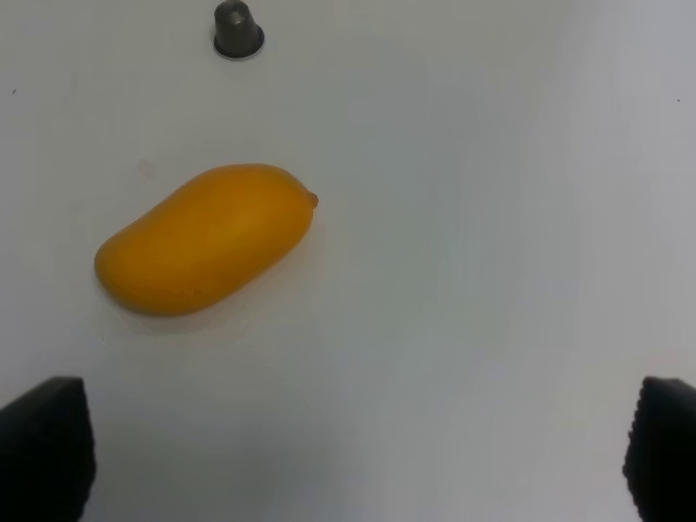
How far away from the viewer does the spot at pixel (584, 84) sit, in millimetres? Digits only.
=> 440
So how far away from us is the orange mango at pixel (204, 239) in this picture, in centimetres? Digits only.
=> 33.9
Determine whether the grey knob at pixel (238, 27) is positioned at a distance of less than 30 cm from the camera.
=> No
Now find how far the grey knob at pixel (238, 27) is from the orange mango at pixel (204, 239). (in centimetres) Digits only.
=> 17.8
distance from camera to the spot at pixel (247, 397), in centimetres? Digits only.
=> 35.1
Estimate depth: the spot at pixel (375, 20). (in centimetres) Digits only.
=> 47.5
